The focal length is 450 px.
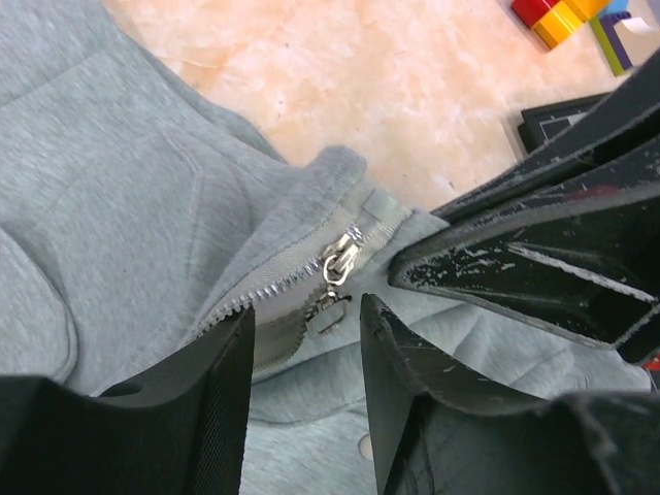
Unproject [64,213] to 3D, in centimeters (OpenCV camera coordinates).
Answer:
(-16.3, -2.1, 26.4)

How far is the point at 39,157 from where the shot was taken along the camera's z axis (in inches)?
10.52

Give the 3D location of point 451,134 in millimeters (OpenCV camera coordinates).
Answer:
(107, -100, 398)

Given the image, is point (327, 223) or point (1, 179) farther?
point (1, 179)

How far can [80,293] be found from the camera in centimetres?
25.1

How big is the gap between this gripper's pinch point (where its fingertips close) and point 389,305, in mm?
38

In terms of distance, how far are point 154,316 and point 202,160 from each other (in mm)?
100

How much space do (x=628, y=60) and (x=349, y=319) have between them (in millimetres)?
495

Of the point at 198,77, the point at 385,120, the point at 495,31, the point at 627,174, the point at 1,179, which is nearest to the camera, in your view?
the point at 627,174

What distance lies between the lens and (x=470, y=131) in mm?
406

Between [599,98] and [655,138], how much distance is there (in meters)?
0.393

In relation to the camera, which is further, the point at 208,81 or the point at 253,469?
the point at 208,81

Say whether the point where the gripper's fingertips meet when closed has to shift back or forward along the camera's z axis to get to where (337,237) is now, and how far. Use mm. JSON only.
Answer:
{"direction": "back", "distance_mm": 18}

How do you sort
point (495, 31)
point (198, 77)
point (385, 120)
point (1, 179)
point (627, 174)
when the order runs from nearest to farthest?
1. point (627, 174)
2. point (1, 179)
3. point (198, 77)
4. point (385, 120)
5. point (495, 31)

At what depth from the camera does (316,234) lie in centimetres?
12.8

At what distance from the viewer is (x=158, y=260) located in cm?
26.5

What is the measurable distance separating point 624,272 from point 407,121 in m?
0.269

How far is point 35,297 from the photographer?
0.779 feet

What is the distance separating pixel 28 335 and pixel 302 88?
26.0cm

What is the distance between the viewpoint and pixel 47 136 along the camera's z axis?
273mm

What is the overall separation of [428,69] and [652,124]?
307 millimetres

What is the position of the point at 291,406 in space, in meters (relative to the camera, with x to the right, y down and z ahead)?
(-0.018, 0.073, 0.203)

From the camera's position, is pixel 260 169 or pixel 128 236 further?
pixel 260 169

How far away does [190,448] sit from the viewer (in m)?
0.064

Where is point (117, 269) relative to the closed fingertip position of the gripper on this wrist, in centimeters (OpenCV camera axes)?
(-12.2, -0.6, 11.4)

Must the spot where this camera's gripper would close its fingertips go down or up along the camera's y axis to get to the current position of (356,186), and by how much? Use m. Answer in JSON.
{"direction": "up", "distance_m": 0.037}

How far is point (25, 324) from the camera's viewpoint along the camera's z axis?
0.234 meters
